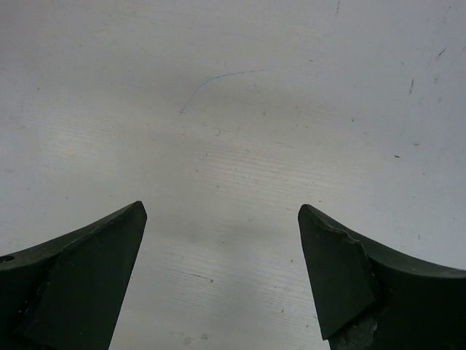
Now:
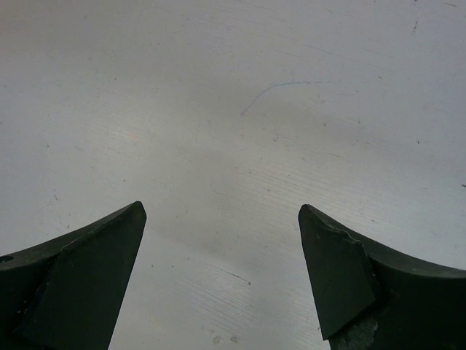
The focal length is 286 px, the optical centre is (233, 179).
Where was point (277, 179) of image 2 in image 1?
[225, 174]
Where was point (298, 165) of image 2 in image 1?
[243, 157]
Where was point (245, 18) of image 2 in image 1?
[171, 10]
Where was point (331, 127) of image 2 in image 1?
[271, 116]
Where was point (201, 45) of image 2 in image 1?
[127, 43]
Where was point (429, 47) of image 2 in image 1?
[353, 26]
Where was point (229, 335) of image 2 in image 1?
[199, 333]
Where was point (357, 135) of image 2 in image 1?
[296, 121]
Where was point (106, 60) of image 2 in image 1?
[24, 68]
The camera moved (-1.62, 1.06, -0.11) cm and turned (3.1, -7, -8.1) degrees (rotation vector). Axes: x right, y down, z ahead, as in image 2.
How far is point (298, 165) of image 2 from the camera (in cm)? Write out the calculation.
In image 1: (243, 157)
Lens distortion: small
Without the rotation = (243, 157) rotated by (-3.1, 7, 8.1) degrees = (280, 176)
Parallax in x = 280 - 298 = -18 px
Pixels from centre = 280 - 233 = 47 px
Depth = (focal length * move right - pixels from centre * move ahead) / parallax = (286 * (-1.62) - 47 * (-0.11)) / (-18) = (-463.32 - (-5.17)) / (-18) = -458.15 / (-18) = 25.5 cm
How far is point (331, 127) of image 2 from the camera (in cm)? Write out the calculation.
In image 1: (271, 116)
Lens distortion: small
Without the rotation = (271, 116) rotated by (-3.1, 7, 8.1) degrees = (314, 139)
Parallax in x = 314 - 331 = -17 px
Pixels from centre = 314 - 233 = 81 px
Depth = (focal length * move right - pixels from centre * move ahead) / parallax = (286 * (-1.62) - 81 * (-0.11)) / (-17) = (-463.32 - (-8.91)) / (-17) = -454.41 / (-17) = 26.7 cm
